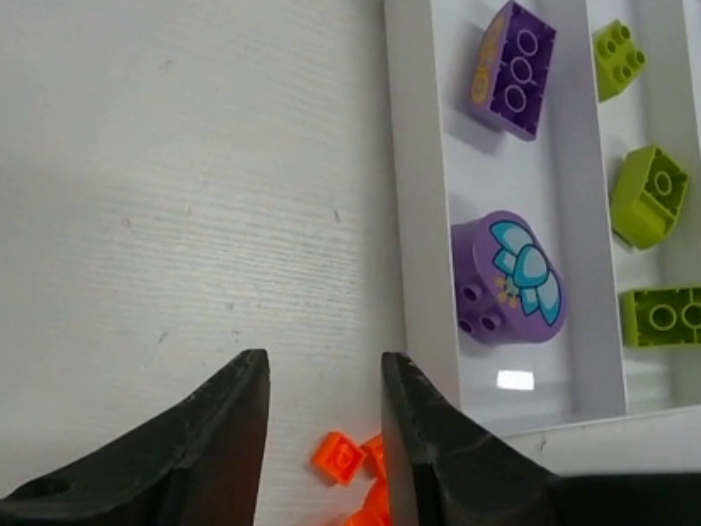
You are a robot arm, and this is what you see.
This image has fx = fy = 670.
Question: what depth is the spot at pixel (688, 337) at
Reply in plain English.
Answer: 13.5 inches.

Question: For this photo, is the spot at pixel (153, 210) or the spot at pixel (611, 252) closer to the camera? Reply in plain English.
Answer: The nearer one is the spot at pixel (153, 210).

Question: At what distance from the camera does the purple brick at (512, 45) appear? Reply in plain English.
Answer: Estimated at 12.9 inches.

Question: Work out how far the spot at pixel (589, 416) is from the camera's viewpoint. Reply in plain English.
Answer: It's 13.0 inches away.

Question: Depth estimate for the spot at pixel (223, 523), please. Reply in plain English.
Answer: Estimated at 4.0 inches.

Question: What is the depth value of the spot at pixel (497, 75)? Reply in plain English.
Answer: Approximately 12.9 inches.

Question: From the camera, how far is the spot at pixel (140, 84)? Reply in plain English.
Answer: Estimated at 10.4 inches.

